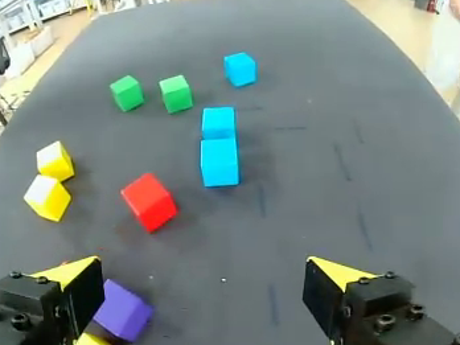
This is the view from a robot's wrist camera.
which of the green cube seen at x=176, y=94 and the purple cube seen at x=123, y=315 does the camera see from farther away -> green cube
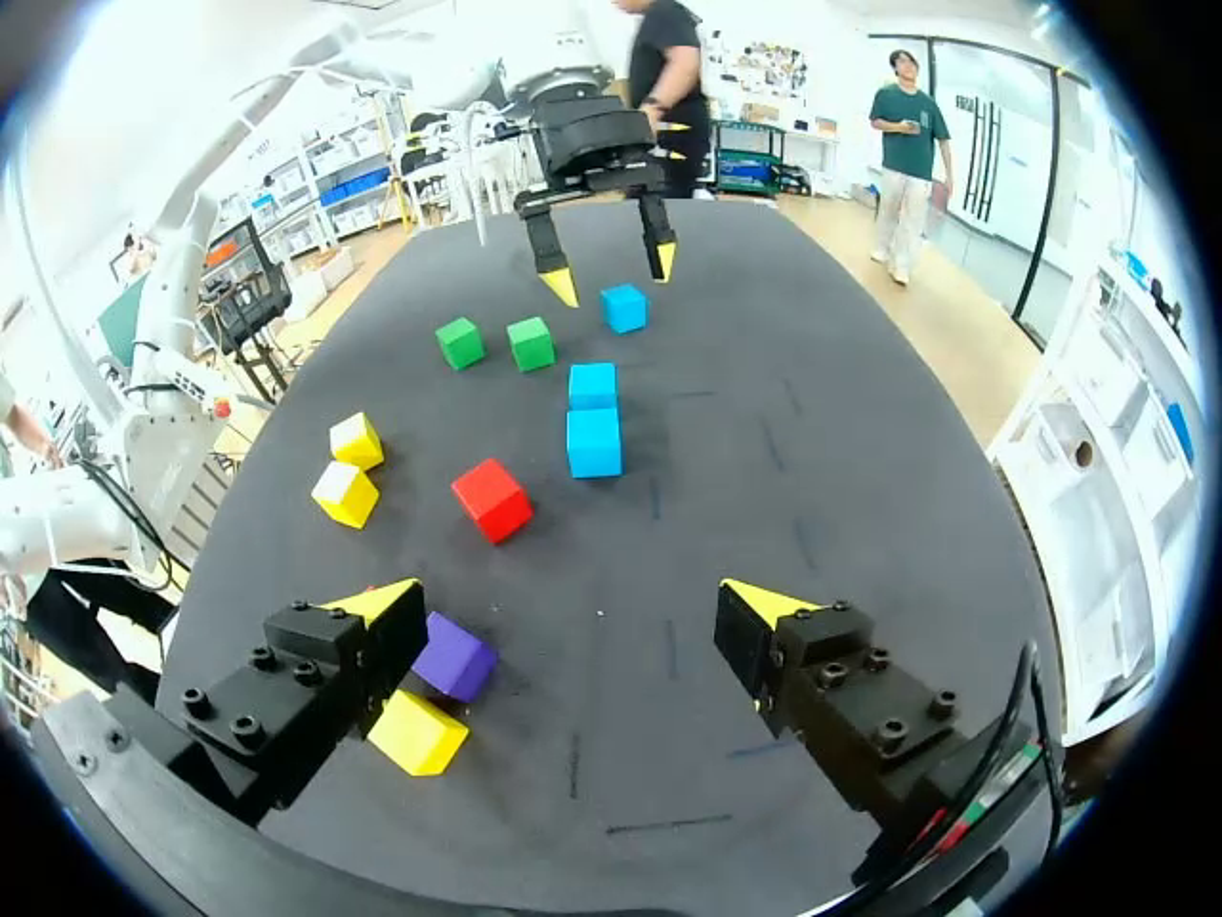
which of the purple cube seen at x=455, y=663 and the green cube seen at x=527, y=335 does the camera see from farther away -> green cube
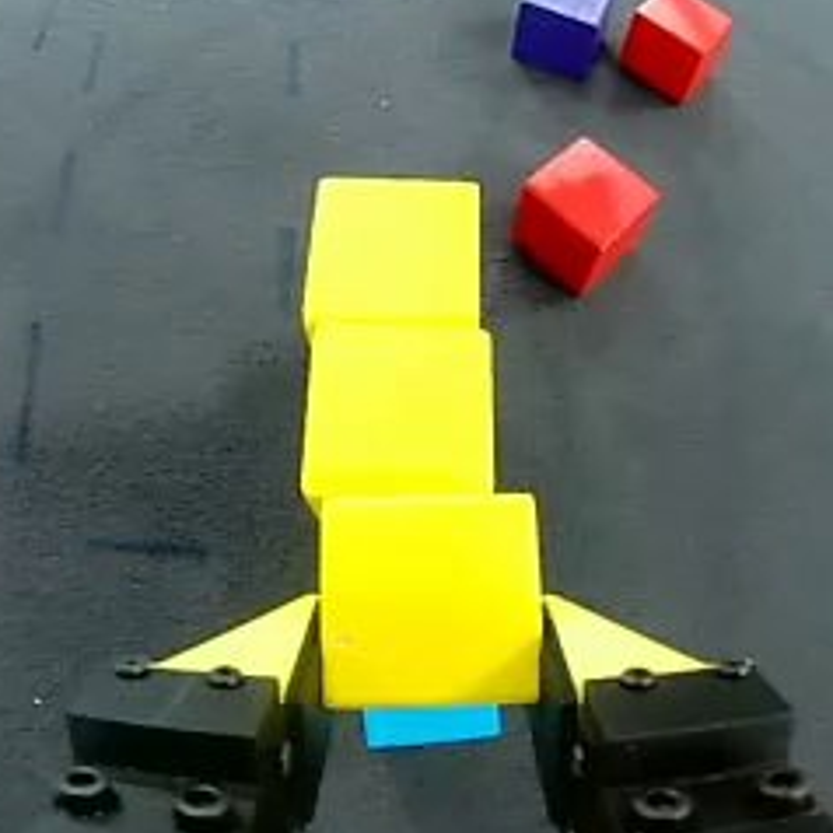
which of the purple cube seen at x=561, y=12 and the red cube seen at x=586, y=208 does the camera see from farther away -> purple cube
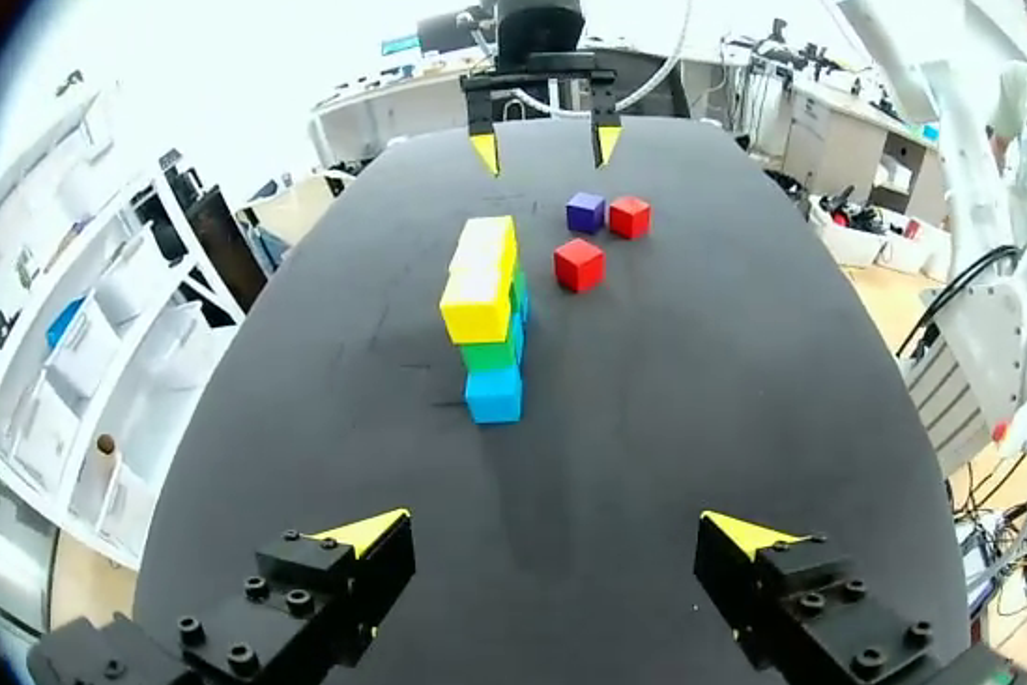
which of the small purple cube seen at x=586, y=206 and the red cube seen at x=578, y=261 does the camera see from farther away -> small purple cube
